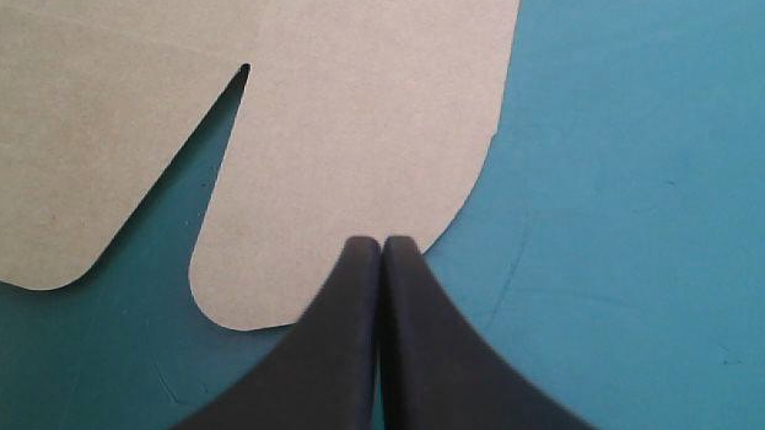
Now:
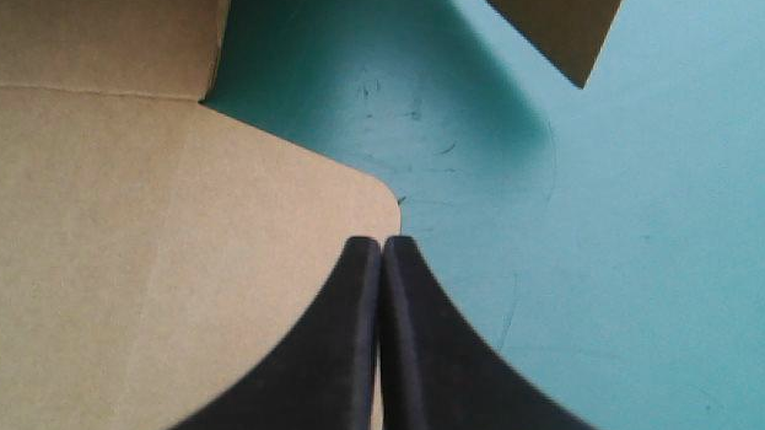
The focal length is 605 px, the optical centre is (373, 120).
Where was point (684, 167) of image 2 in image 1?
[717, 110]
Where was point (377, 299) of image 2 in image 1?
on the gripper
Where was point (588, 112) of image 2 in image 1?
[618, 45]
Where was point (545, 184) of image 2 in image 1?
[566, 120]
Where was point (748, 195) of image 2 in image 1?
out of view
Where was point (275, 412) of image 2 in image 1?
on the gripper
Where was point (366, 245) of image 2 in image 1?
on the gripper
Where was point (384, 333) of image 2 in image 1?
on the gripper
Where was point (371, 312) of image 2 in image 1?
on the gripper
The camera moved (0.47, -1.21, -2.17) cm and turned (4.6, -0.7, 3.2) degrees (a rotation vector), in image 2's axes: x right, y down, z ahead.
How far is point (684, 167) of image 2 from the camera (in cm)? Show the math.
Match in image 1: (717, 110)
Lens distortion: small
With the camera's turn undone = (717, 110) rotated by (-4.6, 0.7, -3.2) degrees = (727, 139)
Parallax in x = 727 − 684 = 43 px
Pixels from centre = 727 − 373 = 354 px
Depth = (focal length × move right − pixels from centre × move ahead) ÷ parallax = (605 × 0.47 − 354 × (-2.17)) ÷ 43 = (284.35 − (-768.18)) ÷ 43 = 1052.53 ÷ 43 = 24.5 cm
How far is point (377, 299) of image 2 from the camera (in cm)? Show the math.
Match in image 1: it moves with the camera, so can't triangulate
Estimated depth ≈ 9.7 cm
